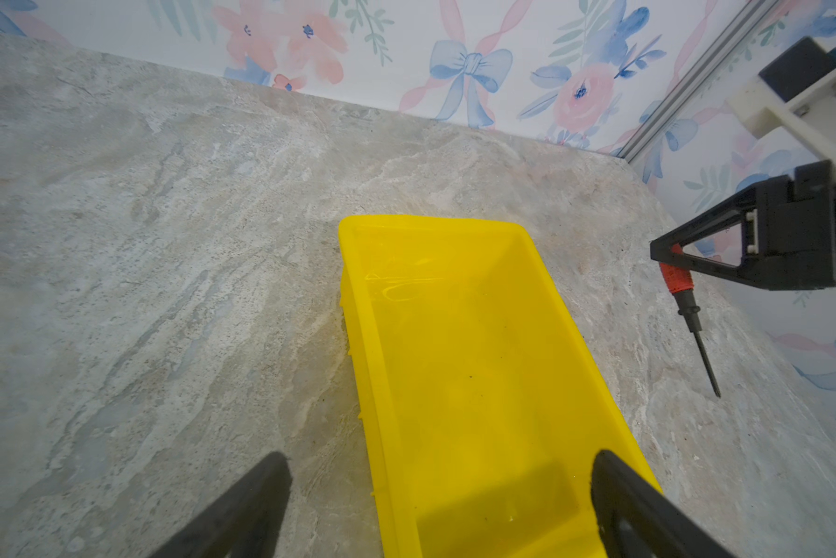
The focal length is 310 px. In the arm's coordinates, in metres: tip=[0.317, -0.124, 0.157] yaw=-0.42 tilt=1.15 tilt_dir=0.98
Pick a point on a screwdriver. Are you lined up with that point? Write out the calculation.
Screwdriver: pixel (677, 277)
Where the gripper would land if lowered straight down: (385, 496)
Error right in the picture ≈ 0.224 m
Error up in the picture ≈ 0.147 m
Picture right, in the arm's axes = (cos(yaw), sin(yaw)) = (cos(-0.42), sin(-0.42)) = (0.913, -0.408)
Picture up, in the arm's axes = (-sin(yaw), cos(yaw)) = (0.408, 0.913)
Move = error right × picture right + error up × picture up = 0.224 × (0.913, -0.408) + 0.147 × (0.408, 0.913) = (0.264, 0.043) m
New position = tip + move = (0.317, -0.124) + (0.264, 0.043) = (0.581, -0.081) m
Distance to move = √(0.264² + 0.043²) = 0.267 m
Lined up (within 0.02 m)? 0.267 ≥ 0.02, so no
